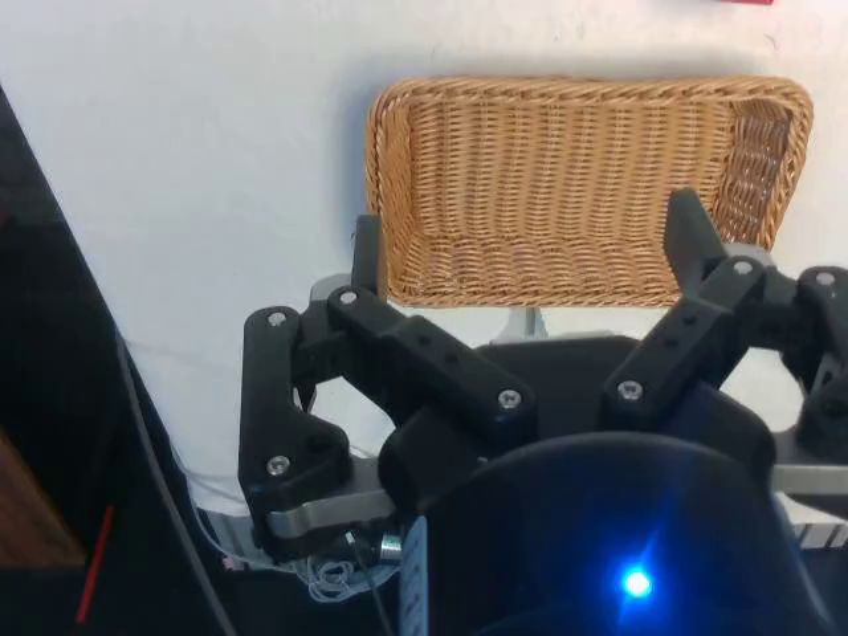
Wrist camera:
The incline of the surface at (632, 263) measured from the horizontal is 68°.
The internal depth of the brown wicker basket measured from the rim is 5 cm.
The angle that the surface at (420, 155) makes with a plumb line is 87°.
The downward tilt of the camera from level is 46°.
